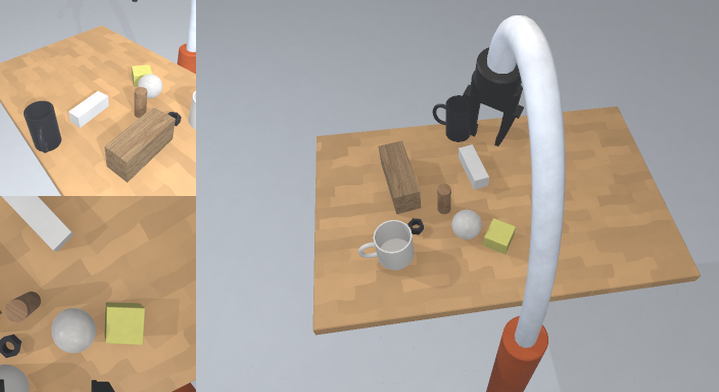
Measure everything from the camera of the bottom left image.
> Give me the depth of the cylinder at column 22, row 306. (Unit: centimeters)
30.0
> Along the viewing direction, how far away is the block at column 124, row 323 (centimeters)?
34.6
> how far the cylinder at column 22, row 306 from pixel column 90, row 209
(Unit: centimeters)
17.9
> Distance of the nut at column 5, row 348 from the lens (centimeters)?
38.1
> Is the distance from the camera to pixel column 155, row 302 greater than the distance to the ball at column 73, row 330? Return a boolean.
True
